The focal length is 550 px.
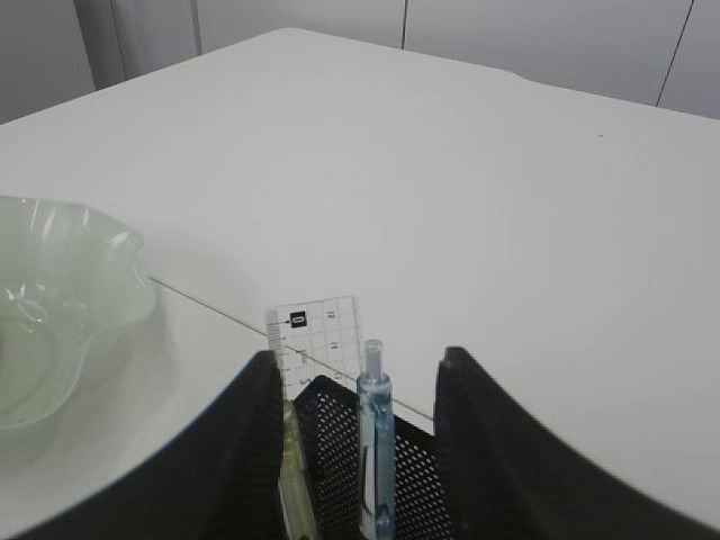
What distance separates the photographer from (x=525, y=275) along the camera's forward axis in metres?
0.419

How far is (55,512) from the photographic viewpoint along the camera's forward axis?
0.262m

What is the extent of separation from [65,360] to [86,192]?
0.217 metres

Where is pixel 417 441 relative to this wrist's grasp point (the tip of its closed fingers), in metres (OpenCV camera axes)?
(0.019, 0.036, 0.056)

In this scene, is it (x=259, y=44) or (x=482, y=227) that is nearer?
(x=482, y=227)

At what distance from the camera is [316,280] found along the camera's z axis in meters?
0.408

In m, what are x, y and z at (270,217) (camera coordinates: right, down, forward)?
(-0.079, -0.027, 0.477)

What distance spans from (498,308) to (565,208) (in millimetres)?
160

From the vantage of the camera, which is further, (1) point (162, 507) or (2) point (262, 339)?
(2) point (262, 339)

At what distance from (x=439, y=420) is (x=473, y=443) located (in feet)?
0.083

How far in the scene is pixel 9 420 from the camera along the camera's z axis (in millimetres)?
301

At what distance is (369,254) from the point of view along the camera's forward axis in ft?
1.432

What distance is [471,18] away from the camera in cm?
85.0

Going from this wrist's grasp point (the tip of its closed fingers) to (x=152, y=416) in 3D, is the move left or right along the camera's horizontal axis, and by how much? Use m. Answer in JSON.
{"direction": "left", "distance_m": 0.115}

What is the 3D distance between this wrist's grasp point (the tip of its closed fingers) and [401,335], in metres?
0.246

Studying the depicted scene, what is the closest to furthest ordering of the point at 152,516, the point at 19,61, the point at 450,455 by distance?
the point at 152,516 → the point at 450,455 → the point at 19,61

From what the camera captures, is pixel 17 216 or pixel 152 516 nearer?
pixel 152 516

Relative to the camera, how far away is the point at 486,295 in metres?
0.399

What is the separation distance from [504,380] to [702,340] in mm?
142

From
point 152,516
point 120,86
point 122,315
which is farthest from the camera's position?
point 120,86

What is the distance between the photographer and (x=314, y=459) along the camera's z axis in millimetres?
199

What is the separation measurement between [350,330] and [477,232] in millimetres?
298

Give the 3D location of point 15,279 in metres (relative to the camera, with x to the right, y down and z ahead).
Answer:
(-0.232, 0.021, 0.372)

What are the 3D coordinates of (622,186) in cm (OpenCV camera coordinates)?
(25.0, -6.0, 53.3)

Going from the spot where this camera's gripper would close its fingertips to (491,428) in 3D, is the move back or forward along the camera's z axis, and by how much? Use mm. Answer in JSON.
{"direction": "back", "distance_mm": 37}

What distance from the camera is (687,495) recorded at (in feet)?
0.908

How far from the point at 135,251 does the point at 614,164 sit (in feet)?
1.522
